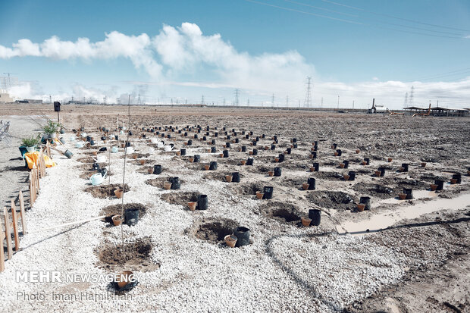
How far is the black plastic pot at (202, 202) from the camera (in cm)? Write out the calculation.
Edge pixels: (202, 194), (202, 210)
Actual size ≈ 39.9 cm
Size in the image = 210 − 194 = 16 px
Focal length ≈ 260 px
Distance from the camera = focal length × actual size ÷ size in the image = 260 × 39.9 ÷ 16 = 648.4 cm
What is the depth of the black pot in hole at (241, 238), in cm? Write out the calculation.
Edge pixels: (242, 226), (242, 246)
Actual size ≈ 37.4 cm
Size in the image = 246 − 226 = 20 px
Distance from the camera = focal length × actual size ÷ size in the image = 260 × 37.4 ÷ 20 = 486.2 cm
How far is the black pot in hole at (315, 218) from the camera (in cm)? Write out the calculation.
Edge pixels: (314, 208), (314, 226)
Actual size ≈ 38.4 cm
Size in the image = 226 − 208 = 18 px
Distance from the camera = focal length × actual size ÷ size in the image = 260 × 38.4 ÷ 18 = 554.7 cm
